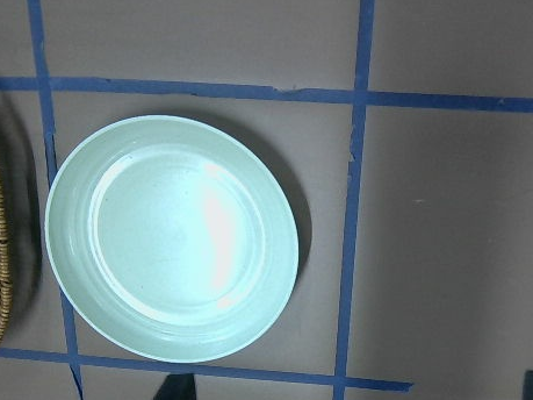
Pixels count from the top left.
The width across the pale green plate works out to 20 cm.
